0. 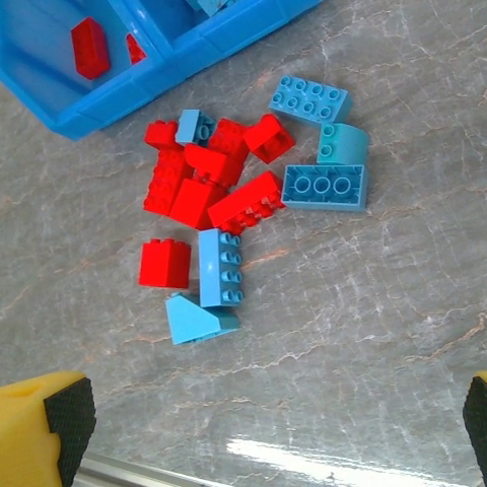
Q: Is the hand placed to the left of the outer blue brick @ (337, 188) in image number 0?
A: Yes.
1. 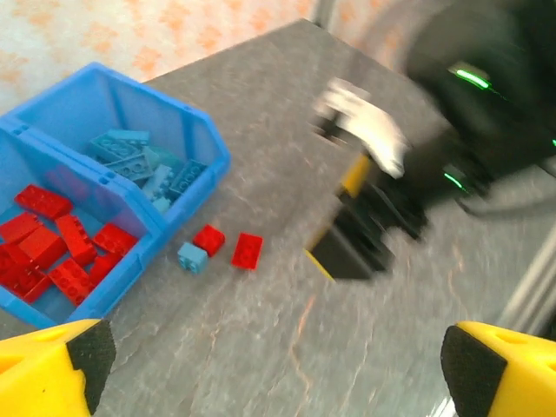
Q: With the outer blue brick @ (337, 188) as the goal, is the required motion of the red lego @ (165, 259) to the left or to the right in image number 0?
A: Right.
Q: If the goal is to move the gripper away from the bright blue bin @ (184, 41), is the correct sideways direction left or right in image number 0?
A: Right.
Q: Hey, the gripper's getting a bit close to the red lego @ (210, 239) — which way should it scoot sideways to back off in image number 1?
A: Right.
